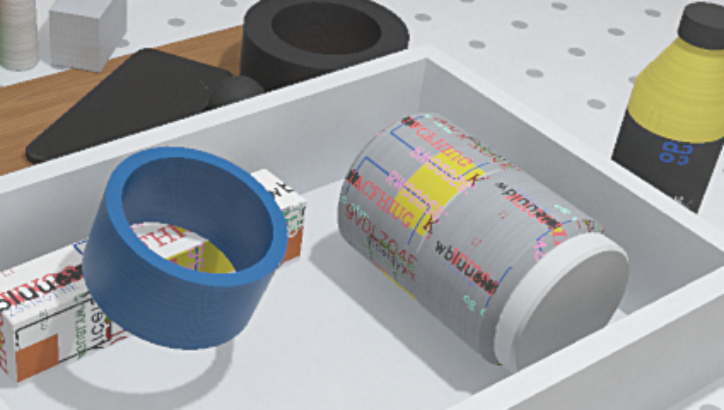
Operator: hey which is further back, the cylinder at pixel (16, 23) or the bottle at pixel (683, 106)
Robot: The cylinder
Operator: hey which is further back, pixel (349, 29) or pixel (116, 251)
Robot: Pixel (349, 29)
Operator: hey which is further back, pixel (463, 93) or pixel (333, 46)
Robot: Pixel (333, 46)
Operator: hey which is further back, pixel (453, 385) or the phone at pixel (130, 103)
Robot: The phone at pixel (130, 103)
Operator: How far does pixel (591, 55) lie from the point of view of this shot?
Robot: 0.946 m
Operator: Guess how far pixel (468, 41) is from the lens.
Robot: 0.942 m
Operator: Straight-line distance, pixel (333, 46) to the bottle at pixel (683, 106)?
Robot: 0.294 m
